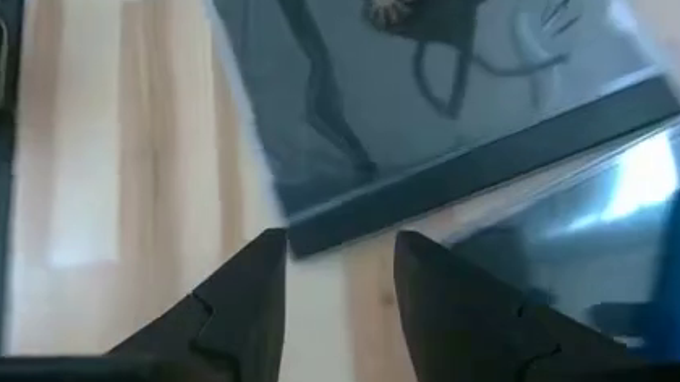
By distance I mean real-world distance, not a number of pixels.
Query: Measure how far pixel (263,352) and pixel (272,238) are from each other.
Result: approx. 27 millimetres
Query: What distance is pixel (146,261) from the camera at?
Result: approx. 192 millimetres
Query: Camera distance of pixel (263,352)?
Result: approx. 77 millimetres
